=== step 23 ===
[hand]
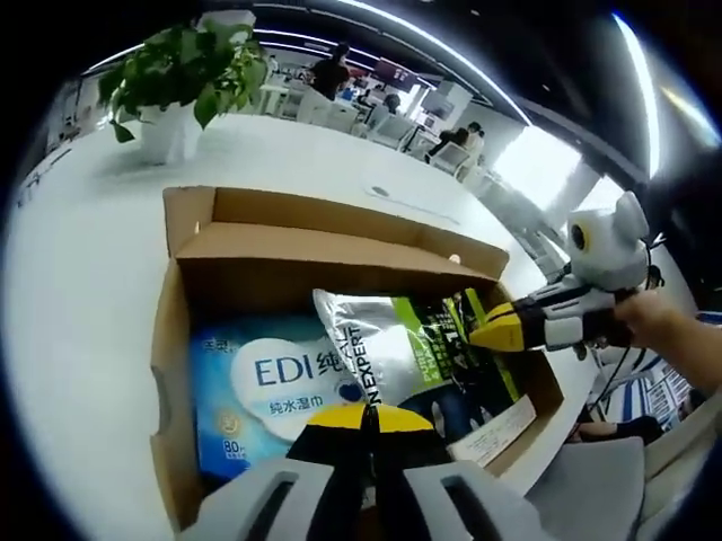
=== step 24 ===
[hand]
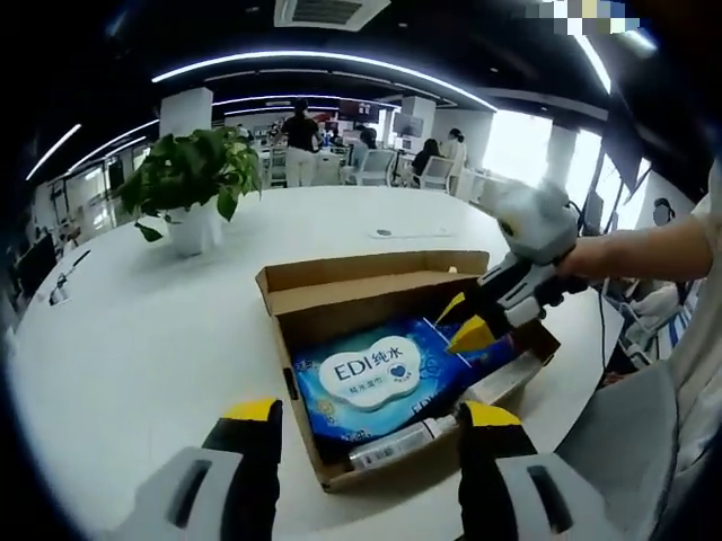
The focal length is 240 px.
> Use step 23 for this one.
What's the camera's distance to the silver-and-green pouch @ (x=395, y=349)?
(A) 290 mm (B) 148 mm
B
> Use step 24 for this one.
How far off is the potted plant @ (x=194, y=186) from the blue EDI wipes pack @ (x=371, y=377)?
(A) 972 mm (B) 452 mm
B
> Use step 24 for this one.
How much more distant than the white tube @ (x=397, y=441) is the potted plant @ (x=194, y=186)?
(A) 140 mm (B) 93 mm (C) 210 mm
A
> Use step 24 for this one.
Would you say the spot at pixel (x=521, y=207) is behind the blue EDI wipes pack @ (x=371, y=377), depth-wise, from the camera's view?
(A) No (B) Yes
A
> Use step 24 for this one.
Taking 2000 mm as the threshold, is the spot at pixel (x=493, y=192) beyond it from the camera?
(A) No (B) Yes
B
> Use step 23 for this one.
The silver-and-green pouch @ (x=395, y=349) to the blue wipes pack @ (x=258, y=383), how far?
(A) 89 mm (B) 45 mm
A
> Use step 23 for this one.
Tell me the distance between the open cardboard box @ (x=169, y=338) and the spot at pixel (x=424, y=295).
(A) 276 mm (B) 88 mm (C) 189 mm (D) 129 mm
C
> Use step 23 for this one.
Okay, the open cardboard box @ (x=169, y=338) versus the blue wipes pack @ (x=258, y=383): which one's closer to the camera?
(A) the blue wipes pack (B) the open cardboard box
B
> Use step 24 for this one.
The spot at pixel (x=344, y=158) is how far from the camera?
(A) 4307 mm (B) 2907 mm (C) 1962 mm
B
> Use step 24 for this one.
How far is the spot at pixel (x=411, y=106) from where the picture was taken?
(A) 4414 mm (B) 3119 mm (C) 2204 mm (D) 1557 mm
A
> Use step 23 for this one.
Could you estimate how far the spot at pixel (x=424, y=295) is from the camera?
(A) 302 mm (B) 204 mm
B
